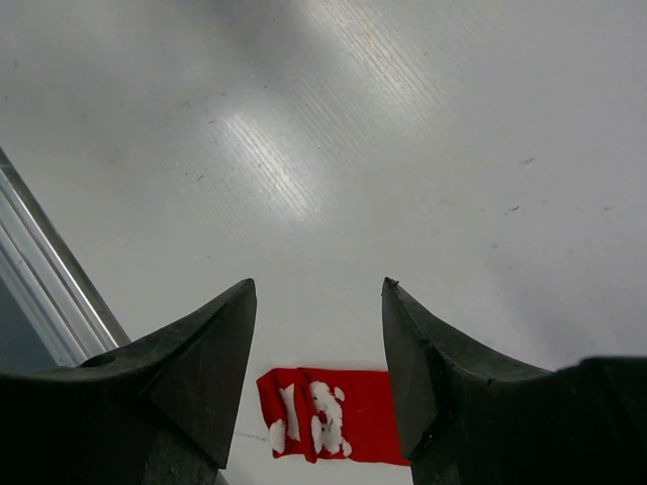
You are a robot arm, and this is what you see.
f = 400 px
Q1. Tell me the distance between the camera and the surface at (388, 458). (Unit: centimetres) Leave out the unit.
A1. 33.2

Q2. Need depth of the surface at (171, 310) from the camera. (Unit: centimetres) Leave out the unit.
A2. 39.7

Q3. Is the surface at (587, 24) at a shallower depth than the surface at (73, 311)? Reply YES or NO.
A3. YES

Q4. Depth estimate for the surface at (473, 347), please. (Unit: centimetres) Leave out the unit.
A4. 8.6

Q5. How far does the surface at (246, 268) sit from the surface at (473, 347), in centimetres? Leave out the unit.
A5. 30.0

Q6. Tell me the distance between the camera and the surface at (180, 56). (Unit: centimetres) Leave out the unit.
A6. 36.5

Q7. Estimate the distance from the camera to the surface at (246, 268). (Unit: centimetres) Leave out the unit.
A7. 36.6

